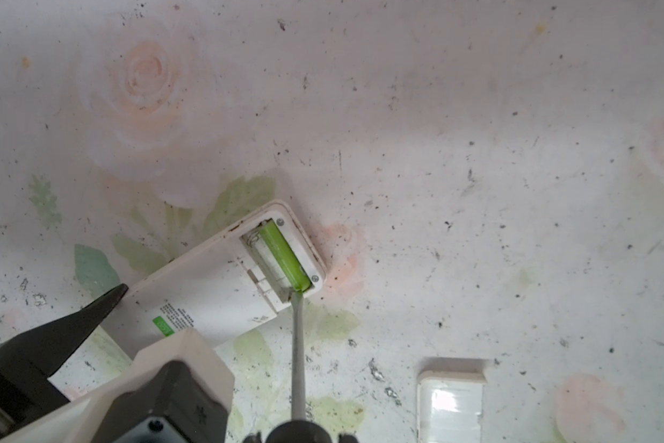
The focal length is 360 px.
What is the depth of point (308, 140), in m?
0.20
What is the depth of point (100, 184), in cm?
23.8
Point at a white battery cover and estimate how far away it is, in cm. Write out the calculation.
Position in the image: (452, 424)
Endpoints: (417, 421), (480, 423)
Apparent span = √((480 − 417)² + (423 − 421)²) = 63 px
True span ≈ 3.6 cm
Distance = focal length × true span / apparent span = 360 × 3.6 / 63 = 20.6 cm
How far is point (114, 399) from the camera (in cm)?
11.9
